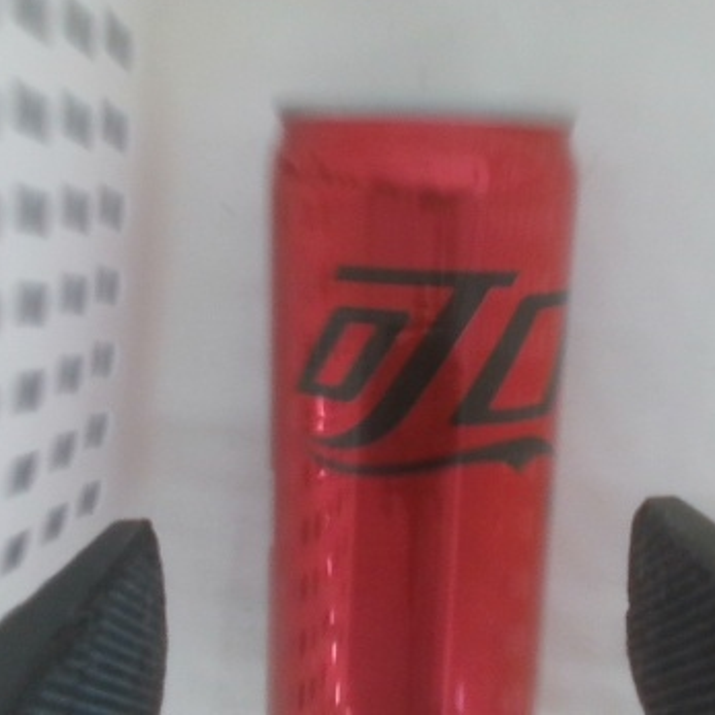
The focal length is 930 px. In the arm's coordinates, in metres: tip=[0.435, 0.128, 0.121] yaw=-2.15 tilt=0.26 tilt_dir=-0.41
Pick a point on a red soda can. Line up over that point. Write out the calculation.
Red soda can: at (421, 404)
Spot straight below the gripper: (407, 490)
Gap right in the image ≈ 0.003 m
Gap up in the image ≈ 0.015 m
Image right, in the arm's axes = (cos(yaw), sin(yaw)) = (cos(-2.15), sin(-2.15)) = (-0.547, -0.837)
Image up, in the arm's axes = (-sin(yaw), cos(yaw)) = (0.837, -0.547)
Move = gap right · image right + gap up · image up = 0.003 · (-0.547, -0.837) + 0.015 · (0.837, -0.547) = (0.011, -0.011) m
New position = tip + move = (0.435, 0.128) + (0.011, -0.011) = (0.446, 0.117) m
Length of the move = √(0.011² + (-0.011)²) = 0.016 m
Lined up already (within 0.02 m)? 0.016 < 0.02, so yes
